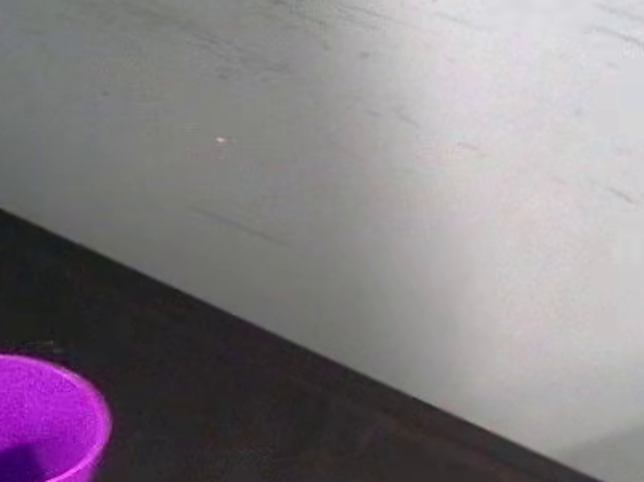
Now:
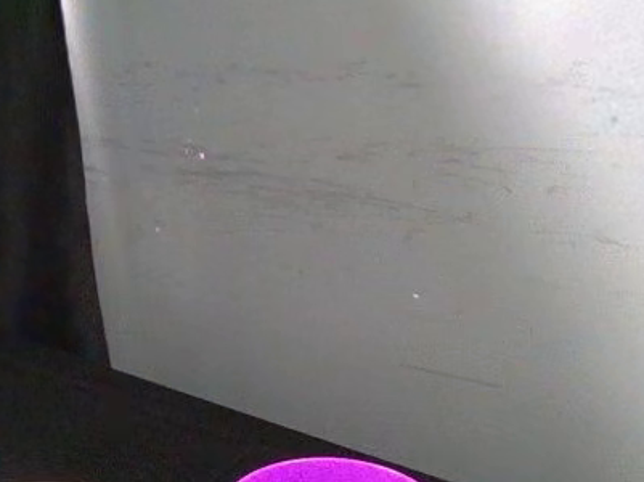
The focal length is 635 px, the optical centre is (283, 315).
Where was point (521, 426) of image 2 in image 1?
[297, 285]
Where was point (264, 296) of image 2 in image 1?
[62, 114]
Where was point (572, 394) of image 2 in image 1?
[347, 261]
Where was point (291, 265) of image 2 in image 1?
[96, 84]
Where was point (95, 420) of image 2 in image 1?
out of view
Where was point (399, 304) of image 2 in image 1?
[202, 147]
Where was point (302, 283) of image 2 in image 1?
[106, 106]
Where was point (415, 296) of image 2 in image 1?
[219, 141]
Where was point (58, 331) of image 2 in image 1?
out of view
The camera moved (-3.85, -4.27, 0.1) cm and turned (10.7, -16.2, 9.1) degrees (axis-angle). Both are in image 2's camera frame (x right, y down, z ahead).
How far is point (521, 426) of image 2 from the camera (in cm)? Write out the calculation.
Match in image 1: (297, 285)
Lens distortion: small
Corrected for the turn = (297, 285) rotated by (-10.7, 16.2, -9.1) degrees = (488, 389)
Disparity in y = 389 − 426 = -37 px
Pixels from centre = 389 − 315 = 74 px
Depth = (focal length × move down − pixels from centre × move ahead) / disparity = (635 × (-4.27) − 74 × 0.1) / (-37) = (-2711.45 − 7.4) / (-37) = -2718.85 / (-37) = 73.5 cm
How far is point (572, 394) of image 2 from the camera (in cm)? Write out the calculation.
Match in image 1: (347, 261)
Lens distortion: small
Corrected for the turn = (347, 261) rotated by (-10.7, 16.2, -9.1) degrees = (538, 355)
Disparity in y = 355 − 394 = -39 px
Pixels from centre = 355 − 315 = 40 px
Depth = (focal length × move down − pixels from centre × move ahead) / disparity = (635 × (-4.27) − 40 × 0.1) / (-39) = (-2711.45 − 4) / (-39) = -2715.45 / (-39) = 69.6 cm
